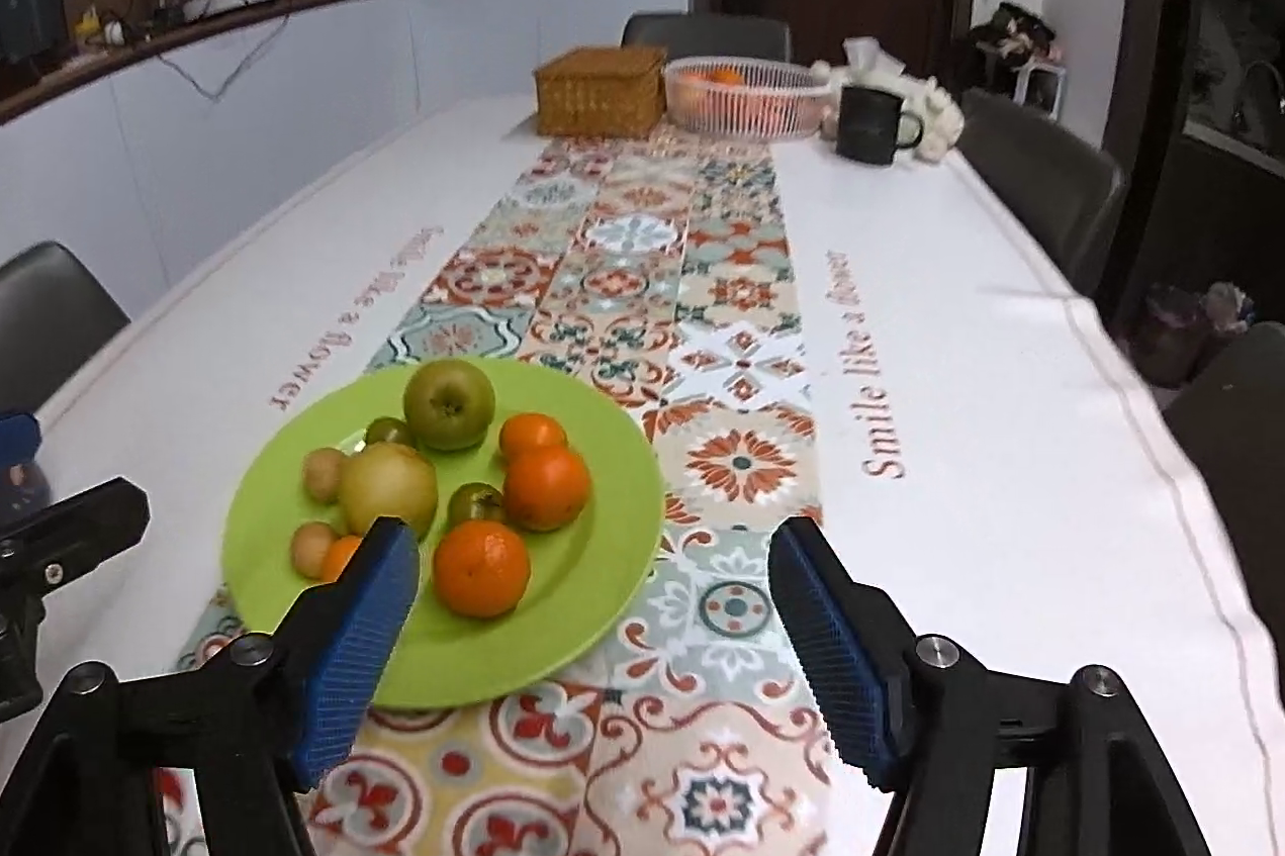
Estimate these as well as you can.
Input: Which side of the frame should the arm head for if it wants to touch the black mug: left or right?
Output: Right.
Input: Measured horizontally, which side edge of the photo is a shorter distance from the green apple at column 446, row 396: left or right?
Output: Left.
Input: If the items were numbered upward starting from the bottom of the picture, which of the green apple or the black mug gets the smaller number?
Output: The green apple.
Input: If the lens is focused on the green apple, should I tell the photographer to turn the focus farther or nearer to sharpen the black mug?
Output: Farther.
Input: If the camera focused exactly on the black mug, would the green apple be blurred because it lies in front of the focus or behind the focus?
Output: In front of the focus.
